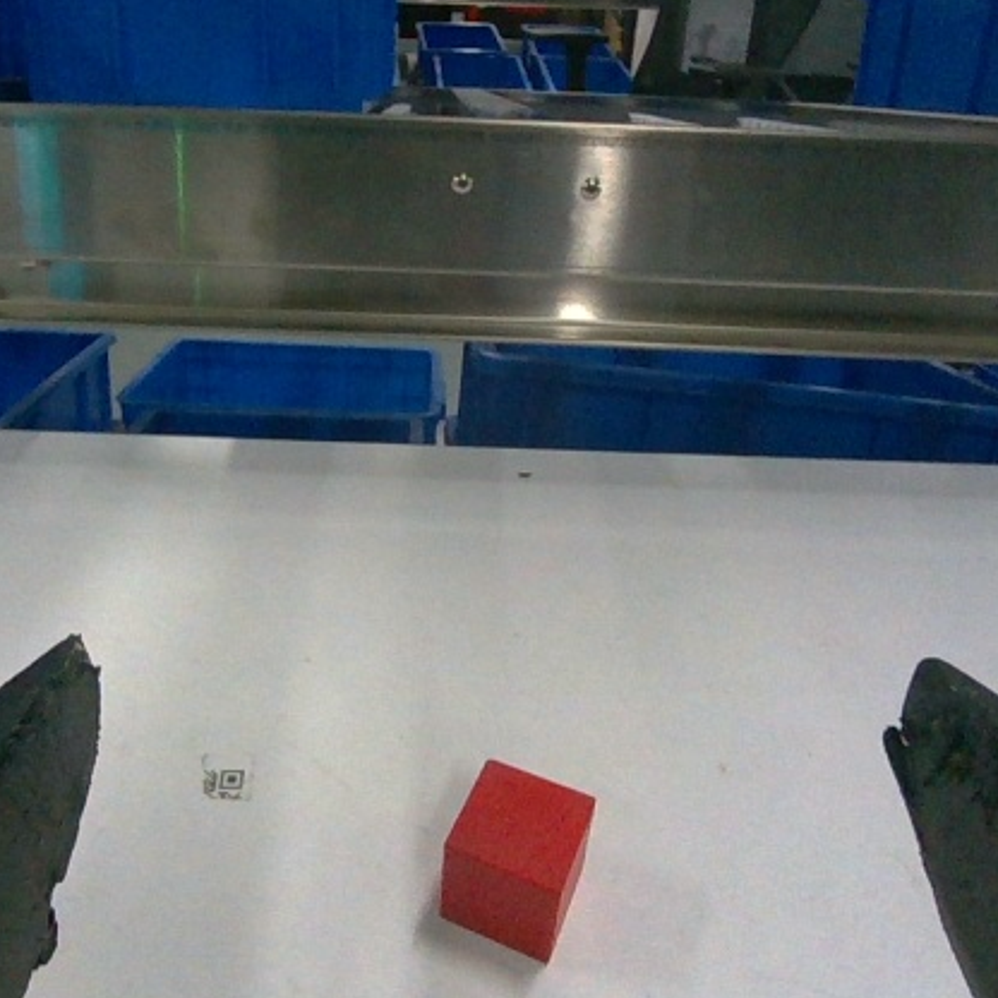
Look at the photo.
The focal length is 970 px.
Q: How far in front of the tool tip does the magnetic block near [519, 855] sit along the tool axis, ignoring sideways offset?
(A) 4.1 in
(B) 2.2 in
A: A
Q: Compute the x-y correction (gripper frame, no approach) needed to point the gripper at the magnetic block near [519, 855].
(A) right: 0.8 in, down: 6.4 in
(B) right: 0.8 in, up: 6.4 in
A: A
